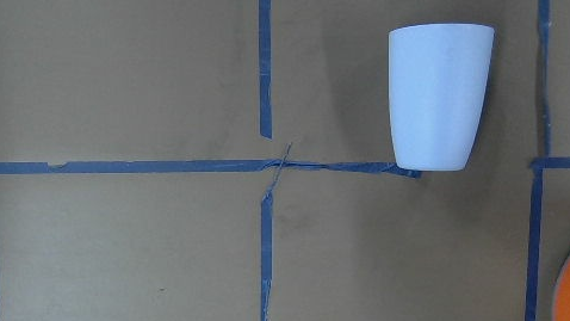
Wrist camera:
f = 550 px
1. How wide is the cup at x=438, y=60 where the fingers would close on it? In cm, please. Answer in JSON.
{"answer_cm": 7.0}
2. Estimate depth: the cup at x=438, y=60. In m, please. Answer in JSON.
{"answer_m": 0.407}
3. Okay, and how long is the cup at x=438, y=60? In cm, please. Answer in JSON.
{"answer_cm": 10.6}
